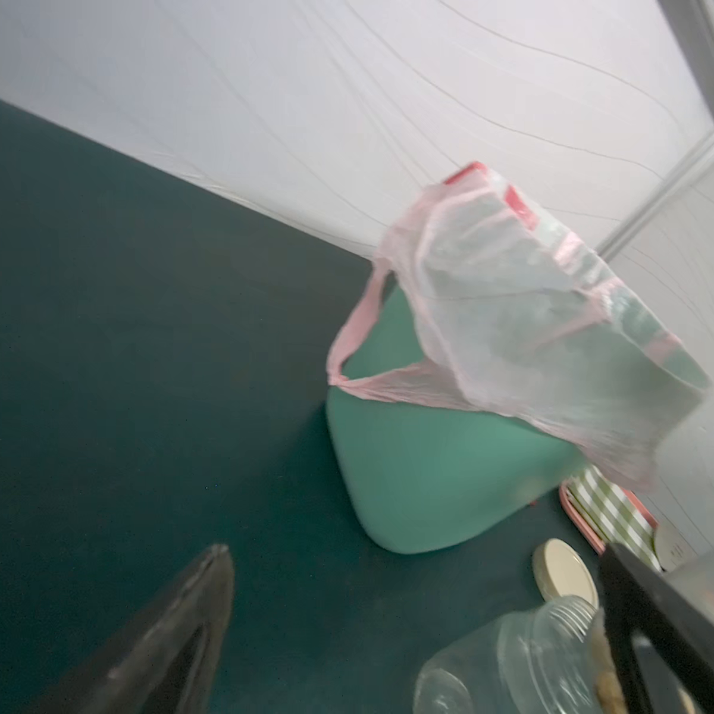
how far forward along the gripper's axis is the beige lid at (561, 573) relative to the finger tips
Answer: Around 222mm forward.
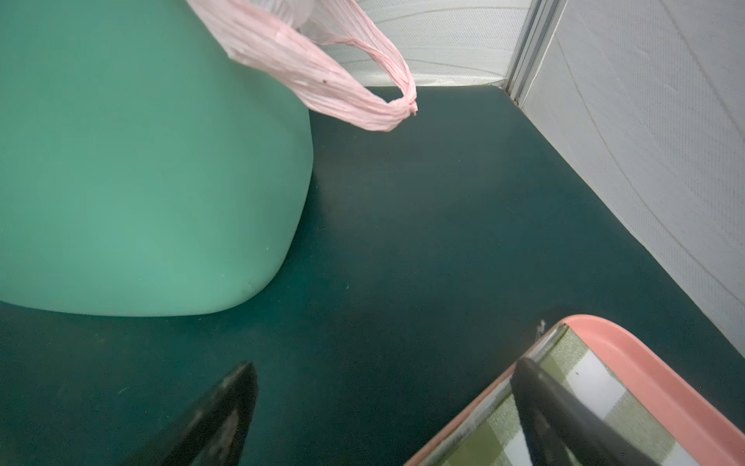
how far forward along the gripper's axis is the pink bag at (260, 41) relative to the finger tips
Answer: Around 36mm forward.
